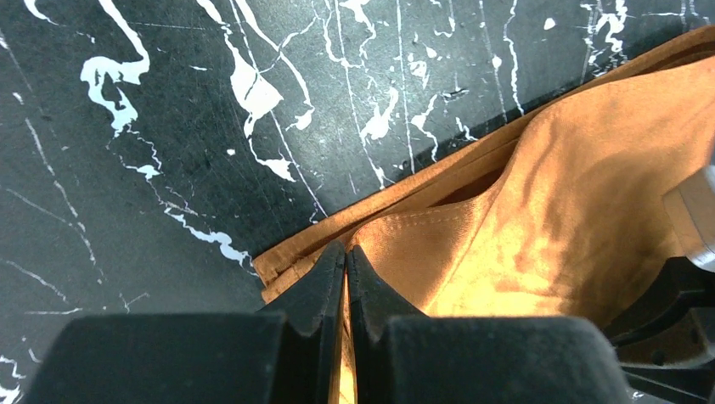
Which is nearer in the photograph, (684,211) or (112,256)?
(112,256)

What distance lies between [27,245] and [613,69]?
0.249 metres

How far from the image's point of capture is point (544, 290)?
0.232 meters

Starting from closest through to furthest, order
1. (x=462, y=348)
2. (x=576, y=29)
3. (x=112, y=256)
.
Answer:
(x=462, y=348)
(x=112, y=256)
(x=576, y=29)

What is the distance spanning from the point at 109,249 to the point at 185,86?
0.219ft

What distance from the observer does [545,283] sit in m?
0.229

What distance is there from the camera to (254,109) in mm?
127

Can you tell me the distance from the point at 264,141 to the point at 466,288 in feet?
0.451

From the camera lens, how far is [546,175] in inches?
7.30

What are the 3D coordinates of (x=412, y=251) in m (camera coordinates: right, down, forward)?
(0.026, 0.024, 0.178)

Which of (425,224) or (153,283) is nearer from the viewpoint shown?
(153,283)

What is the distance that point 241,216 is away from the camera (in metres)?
0.143

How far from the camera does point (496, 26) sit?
0.143m

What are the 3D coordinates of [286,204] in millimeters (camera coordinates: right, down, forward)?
(-28, 1, 147)

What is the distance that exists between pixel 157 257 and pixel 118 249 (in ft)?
0.044

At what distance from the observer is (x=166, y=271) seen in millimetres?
142

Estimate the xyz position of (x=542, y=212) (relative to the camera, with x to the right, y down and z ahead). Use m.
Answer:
(0.099, 0.006, 0.197)

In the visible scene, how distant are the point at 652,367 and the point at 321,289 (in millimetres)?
222

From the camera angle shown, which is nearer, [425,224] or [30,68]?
[30,68]

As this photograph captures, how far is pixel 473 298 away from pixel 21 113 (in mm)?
212

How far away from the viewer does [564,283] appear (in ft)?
0.773

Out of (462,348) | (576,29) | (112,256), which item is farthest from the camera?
(576,29)

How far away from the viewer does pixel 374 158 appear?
0.151m
